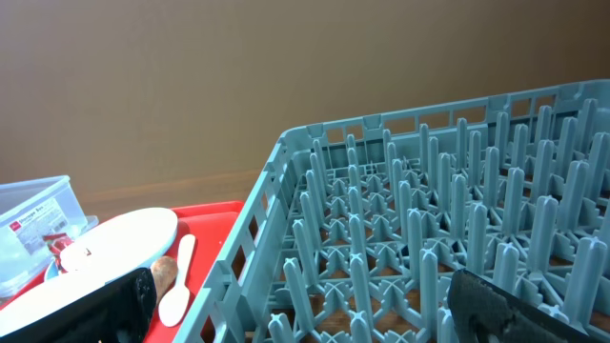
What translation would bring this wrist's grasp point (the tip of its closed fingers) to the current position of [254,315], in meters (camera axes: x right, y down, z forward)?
(-0.044, 0.098, 0.187)

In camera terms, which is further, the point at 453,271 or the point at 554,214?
the point at 453,271

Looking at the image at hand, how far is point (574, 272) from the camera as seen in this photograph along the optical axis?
22.2 centimetres

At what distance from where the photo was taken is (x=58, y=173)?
723 mm

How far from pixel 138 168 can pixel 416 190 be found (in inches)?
23.24

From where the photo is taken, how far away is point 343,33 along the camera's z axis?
0.528 meters

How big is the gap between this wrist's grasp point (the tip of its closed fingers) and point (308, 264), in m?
0.229

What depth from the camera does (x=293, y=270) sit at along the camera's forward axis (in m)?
0.247

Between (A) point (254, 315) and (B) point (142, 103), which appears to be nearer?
(A) point (254, 315)

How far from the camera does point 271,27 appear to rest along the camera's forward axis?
53.5 centimetres

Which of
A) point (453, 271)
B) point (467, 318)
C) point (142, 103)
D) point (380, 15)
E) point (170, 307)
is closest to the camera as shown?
point (467, 318)

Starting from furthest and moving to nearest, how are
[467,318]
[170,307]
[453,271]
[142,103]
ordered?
[142,103] > [170,307] > [453,271] > [467,318]

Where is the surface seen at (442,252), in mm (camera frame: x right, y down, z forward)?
(145, 84, 318)

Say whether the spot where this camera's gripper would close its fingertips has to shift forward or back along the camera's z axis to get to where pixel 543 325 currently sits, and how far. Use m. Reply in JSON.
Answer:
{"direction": "back", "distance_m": 0.033}

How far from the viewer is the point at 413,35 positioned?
519 mm

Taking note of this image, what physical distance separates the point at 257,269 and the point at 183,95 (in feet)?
1.410

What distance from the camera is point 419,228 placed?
31.8 centimetres

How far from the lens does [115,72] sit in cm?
59.9

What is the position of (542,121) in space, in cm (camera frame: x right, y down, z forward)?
(33.9, -6.9, 43.1)

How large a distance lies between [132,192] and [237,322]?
54.0 centimetres

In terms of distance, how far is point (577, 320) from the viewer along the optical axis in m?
0.231

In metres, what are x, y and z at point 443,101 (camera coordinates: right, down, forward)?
(0.258, -0.126, 0.561)

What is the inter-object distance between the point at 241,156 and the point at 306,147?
17.6cm

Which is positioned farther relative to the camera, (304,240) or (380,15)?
(380,15)

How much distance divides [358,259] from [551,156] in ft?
0.897

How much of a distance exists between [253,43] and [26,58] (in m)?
0.460

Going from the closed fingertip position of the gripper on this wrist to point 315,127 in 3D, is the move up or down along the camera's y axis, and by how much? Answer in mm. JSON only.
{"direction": "up", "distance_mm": 108}
